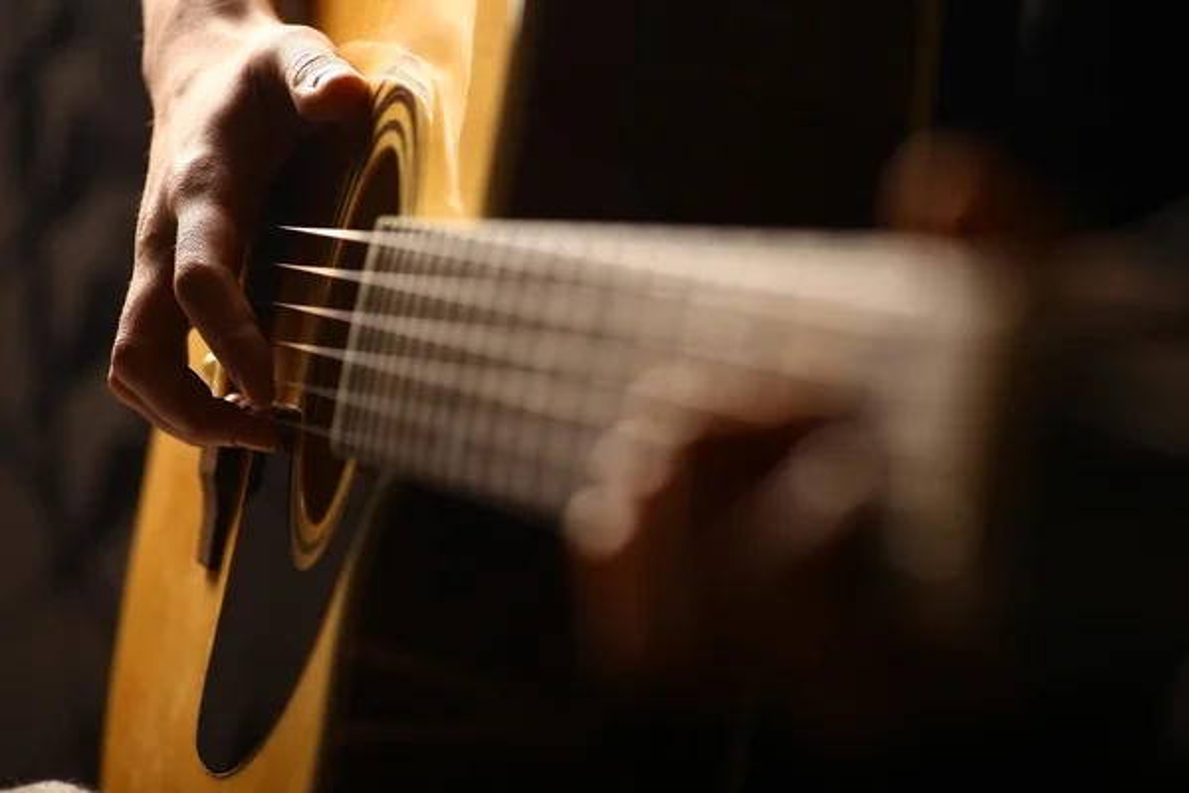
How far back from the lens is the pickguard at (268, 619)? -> 61.5 cm
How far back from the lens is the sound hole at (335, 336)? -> 59.0 cm
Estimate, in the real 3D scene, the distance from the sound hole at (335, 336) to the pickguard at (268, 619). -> 8.3 cm
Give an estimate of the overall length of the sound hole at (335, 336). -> 10.0 cm
